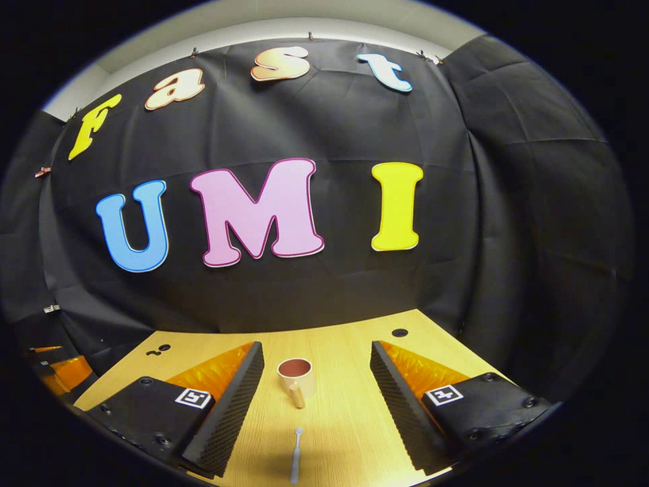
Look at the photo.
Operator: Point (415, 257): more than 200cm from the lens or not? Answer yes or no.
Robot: no
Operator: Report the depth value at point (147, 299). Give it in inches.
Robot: Approximately 22.2in.
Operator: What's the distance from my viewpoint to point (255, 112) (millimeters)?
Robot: Roughly 509mm from the viewpoint.
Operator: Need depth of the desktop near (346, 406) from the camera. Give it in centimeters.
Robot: It's roughly 33.1cm from the lens.
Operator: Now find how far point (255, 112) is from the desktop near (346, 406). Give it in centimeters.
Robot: They're about 88.4cm apart.
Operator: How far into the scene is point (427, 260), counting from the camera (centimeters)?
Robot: Looks like 70.4cm.
